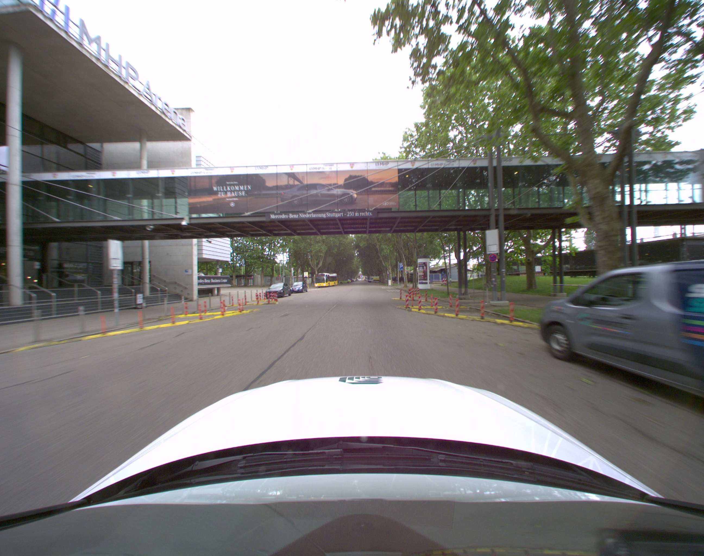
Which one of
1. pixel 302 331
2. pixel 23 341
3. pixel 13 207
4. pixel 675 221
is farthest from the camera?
pixel 675 221

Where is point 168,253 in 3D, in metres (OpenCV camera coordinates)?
(-17.10, -2.05, 23.92)

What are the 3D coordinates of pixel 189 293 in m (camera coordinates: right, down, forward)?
(-15.11, 1.52, 23.83)

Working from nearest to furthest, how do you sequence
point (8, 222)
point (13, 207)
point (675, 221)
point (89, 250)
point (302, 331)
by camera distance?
point (302, 331)
point (13, 207)
point (8, 222)
point (675, 221)
point (89, 250)

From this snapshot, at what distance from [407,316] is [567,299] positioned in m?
6.24

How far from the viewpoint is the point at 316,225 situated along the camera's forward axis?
54.9 feet

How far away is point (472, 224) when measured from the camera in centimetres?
1713

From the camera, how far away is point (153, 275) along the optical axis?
78.7 feet

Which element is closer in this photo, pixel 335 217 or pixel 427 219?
pixel 335 217

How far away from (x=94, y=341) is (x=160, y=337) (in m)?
2.21

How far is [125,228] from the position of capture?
649 inches

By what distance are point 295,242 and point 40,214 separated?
57.6 m

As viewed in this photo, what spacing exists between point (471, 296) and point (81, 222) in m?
25.2

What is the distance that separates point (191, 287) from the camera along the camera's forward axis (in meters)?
23.9

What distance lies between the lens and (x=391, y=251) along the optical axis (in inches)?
2587

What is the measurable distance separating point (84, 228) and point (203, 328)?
1309cm

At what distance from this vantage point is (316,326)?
8.68m

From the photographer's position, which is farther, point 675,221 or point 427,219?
point 675,221

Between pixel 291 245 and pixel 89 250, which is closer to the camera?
pixel 89 250

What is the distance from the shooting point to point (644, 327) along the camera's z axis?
3520mm

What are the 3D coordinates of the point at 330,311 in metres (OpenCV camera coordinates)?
(-1.27, 1.65, 12.71)

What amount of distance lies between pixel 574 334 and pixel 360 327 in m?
5.29

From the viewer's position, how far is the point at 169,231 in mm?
17009
